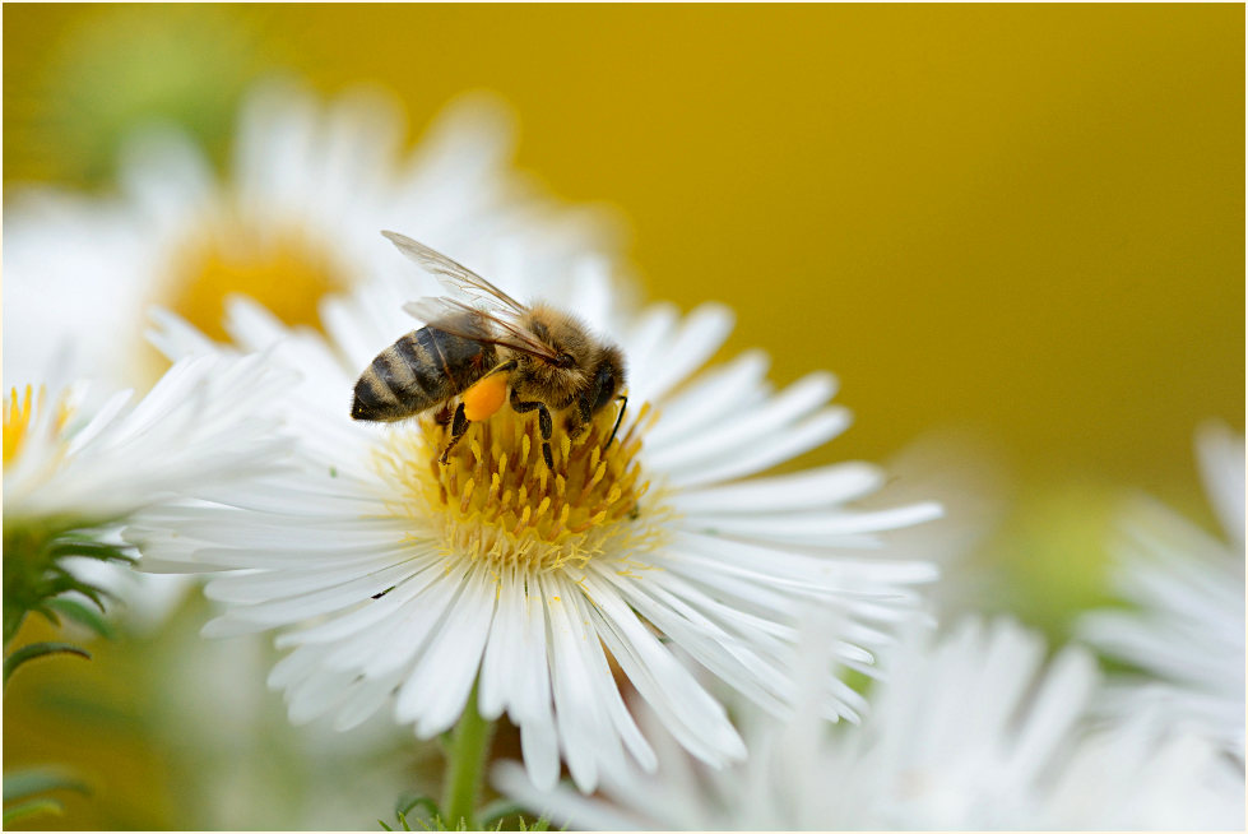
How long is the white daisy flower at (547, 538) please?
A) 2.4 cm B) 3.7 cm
B)

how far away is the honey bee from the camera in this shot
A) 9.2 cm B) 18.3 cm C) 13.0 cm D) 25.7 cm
A)

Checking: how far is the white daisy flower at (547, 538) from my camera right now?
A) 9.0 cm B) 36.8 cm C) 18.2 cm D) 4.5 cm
A)

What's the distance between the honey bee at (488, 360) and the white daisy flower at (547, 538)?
0.9 cm

